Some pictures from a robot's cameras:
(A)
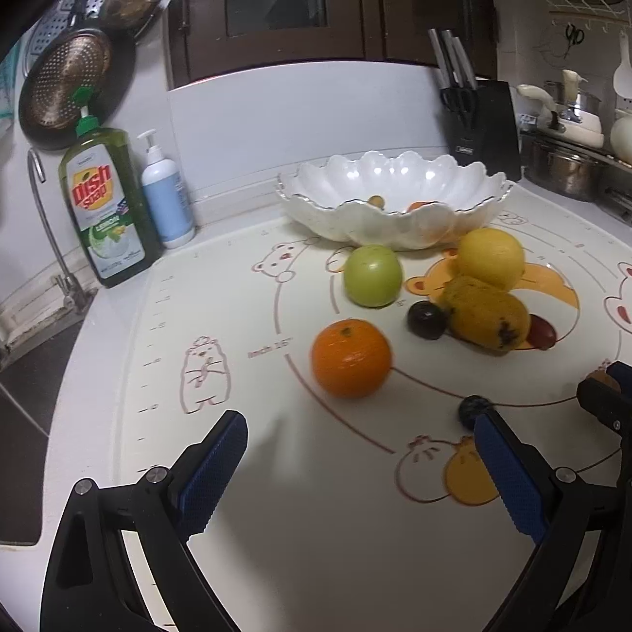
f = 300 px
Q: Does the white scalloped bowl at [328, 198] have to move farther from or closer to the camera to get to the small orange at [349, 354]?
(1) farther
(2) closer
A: 2
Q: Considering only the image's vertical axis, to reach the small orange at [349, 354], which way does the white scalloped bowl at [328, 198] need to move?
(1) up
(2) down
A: 2
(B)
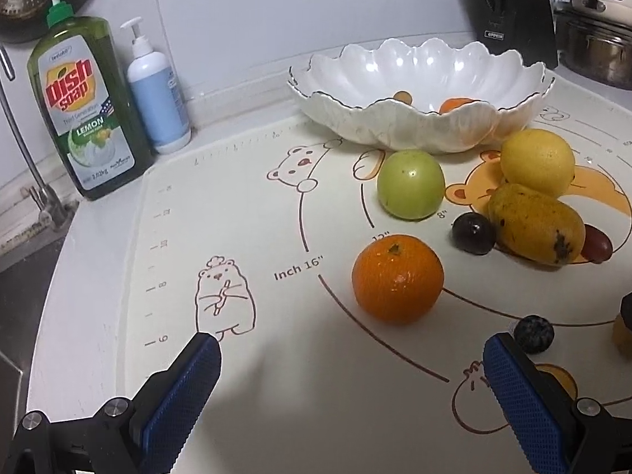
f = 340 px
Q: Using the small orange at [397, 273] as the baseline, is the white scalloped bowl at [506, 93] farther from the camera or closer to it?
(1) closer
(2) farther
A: 2
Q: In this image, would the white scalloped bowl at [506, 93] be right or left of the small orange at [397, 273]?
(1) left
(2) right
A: 2
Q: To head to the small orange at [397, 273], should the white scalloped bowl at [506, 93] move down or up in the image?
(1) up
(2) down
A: 2
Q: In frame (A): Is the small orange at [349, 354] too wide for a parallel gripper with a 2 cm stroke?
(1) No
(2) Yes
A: 2
